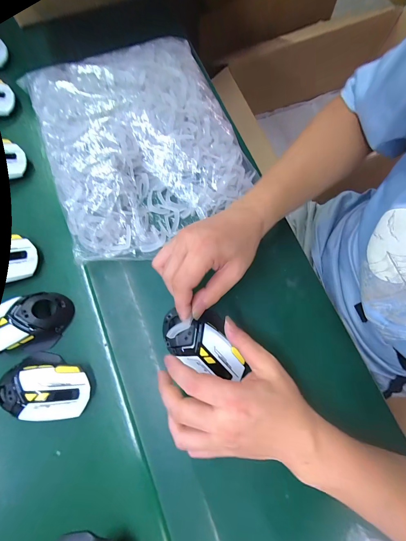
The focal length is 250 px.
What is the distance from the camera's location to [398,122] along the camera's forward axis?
9.89 inches

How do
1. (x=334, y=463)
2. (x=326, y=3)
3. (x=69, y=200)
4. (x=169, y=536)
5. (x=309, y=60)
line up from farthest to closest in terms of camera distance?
(x=326, y=3)
(x=309, y=60)
(x=69, y=200)
(x=169, y=536)
(x=334, y=463)

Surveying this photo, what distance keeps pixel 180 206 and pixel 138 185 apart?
78mm

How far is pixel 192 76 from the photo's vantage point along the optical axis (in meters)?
0.397

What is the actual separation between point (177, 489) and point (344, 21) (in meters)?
1.019

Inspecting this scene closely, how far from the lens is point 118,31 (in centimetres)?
65.2

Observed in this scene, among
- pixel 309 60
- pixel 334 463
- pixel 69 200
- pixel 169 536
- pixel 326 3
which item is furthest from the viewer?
pixel 326 3

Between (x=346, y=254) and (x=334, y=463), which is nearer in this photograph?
(x=334, y=463)

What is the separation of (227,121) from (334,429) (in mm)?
421

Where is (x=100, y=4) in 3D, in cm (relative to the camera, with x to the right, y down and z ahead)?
(-23.5, -60.8, 56.7)

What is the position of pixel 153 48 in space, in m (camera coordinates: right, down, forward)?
(-0.083, -0.374, 0.417)

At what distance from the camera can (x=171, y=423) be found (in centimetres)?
24.2

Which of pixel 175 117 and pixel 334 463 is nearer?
pixel 334 463

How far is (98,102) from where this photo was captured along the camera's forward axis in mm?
382

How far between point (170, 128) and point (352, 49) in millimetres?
663

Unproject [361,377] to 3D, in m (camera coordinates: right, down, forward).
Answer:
(0.209, 0.141, 0.327)

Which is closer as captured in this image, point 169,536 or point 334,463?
point 334,463

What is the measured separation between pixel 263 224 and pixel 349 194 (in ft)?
0.842

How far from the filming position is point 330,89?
77.7 centimetres

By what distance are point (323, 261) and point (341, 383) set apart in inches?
7.05

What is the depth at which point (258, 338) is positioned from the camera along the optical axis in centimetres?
33.3

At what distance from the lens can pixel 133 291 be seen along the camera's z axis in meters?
0.348

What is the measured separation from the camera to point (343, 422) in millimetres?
290
